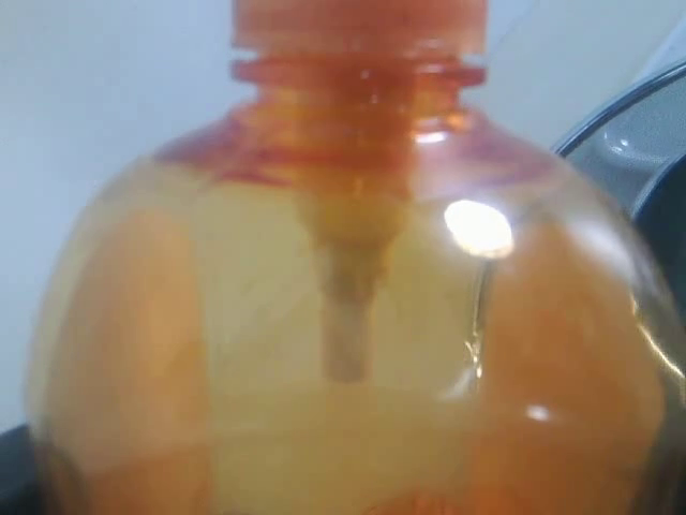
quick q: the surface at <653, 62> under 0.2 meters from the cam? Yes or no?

no

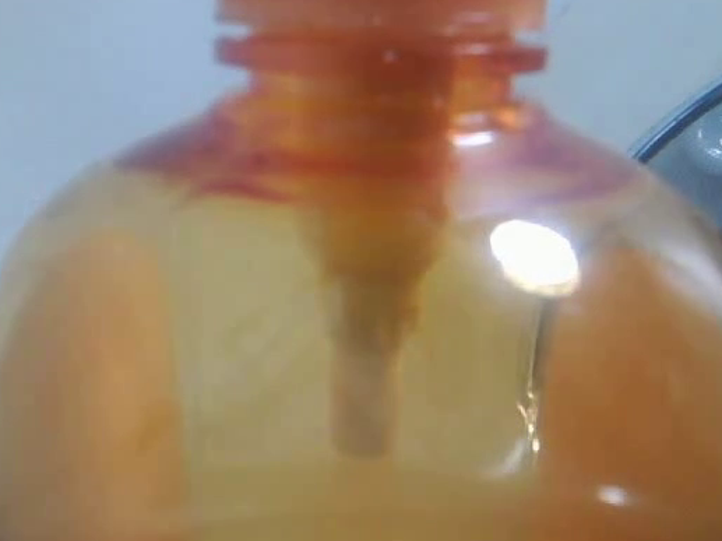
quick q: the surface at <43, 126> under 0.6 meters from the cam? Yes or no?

yes

